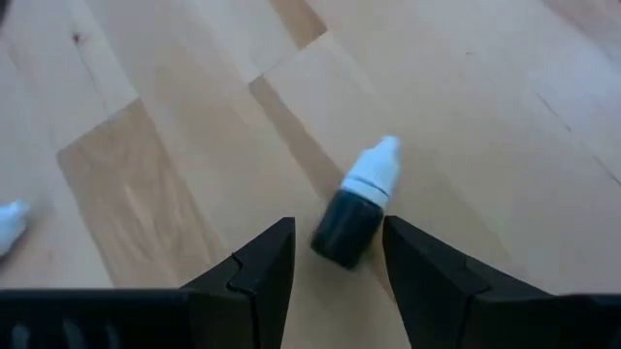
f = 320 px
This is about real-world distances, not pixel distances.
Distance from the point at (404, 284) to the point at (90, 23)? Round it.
It's about 19 cm.

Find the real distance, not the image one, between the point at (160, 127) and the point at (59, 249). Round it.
Estimated: 7 cm.

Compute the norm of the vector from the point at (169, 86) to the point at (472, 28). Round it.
roughly 13 cm

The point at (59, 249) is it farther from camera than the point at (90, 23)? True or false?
false

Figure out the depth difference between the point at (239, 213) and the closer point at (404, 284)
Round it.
Roughly 4 cm farther from the camera.

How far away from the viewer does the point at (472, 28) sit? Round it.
13 cm from the camera.

